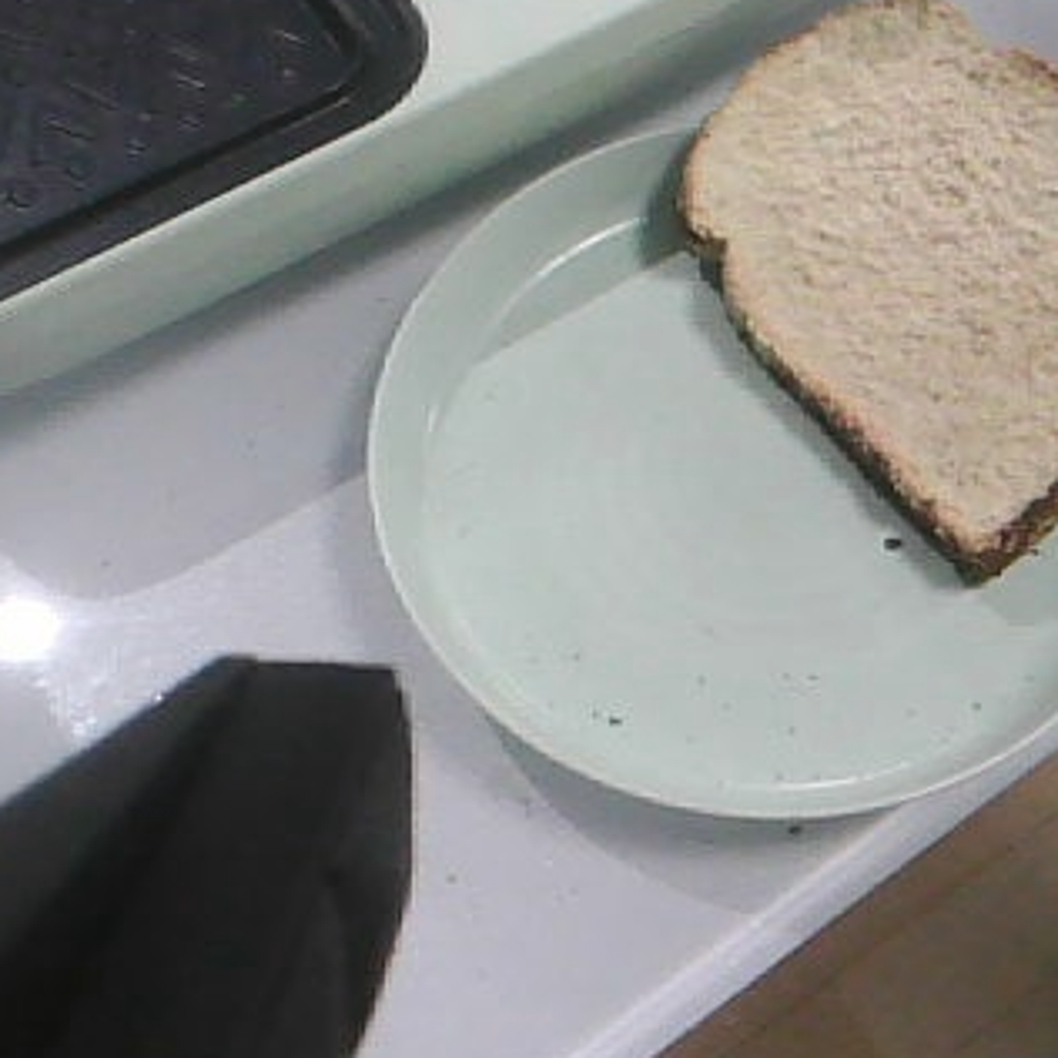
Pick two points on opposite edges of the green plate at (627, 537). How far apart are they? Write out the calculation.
True span ~ 17.6 cm
Edge pixels: (410, 315), (1056, 722)
Span in pixels = sqrt((1056 - 410)**2 + (722 - 315)**2) = 764 px
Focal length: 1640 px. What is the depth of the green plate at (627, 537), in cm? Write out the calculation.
Distance = focal length * true span / span in pixels = 1640 * 17.6 / 764 = 37.8 cm
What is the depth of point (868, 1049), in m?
1.063
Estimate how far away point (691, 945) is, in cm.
33.9
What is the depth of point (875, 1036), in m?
1.068
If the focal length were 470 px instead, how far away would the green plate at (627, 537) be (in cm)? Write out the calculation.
Distance = focal length * true span / span in pixels = 470 * 17.6 / 764 = 10.8 cm
